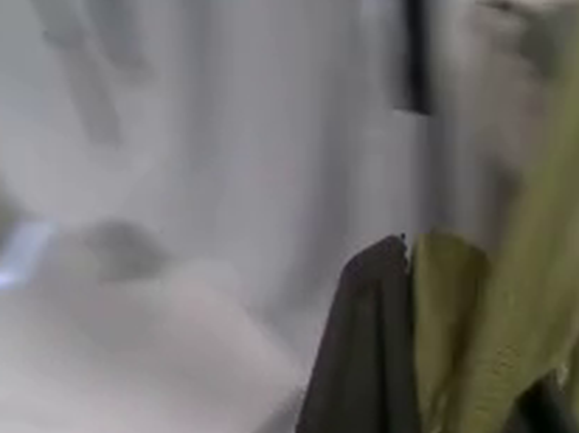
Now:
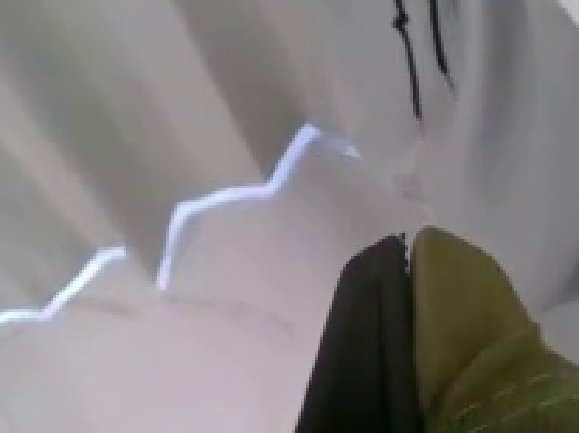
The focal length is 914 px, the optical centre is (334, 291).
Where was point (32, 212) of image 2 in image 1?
out of view
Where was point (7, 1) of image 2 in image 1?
out of view
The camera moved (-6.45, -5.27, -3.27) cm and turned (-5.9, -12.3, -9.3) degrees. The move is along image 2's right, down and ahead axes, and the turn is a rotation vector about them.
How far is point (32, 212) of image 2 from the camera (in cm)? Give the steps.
In image 1: out of view, so can't triangulate
Depth by eye ≈ 131.8 cm
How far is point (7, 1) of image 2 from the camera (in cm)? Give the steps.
In image 1: out of view, so can't triangulate
Depth by eye ≈ 107.7 cm
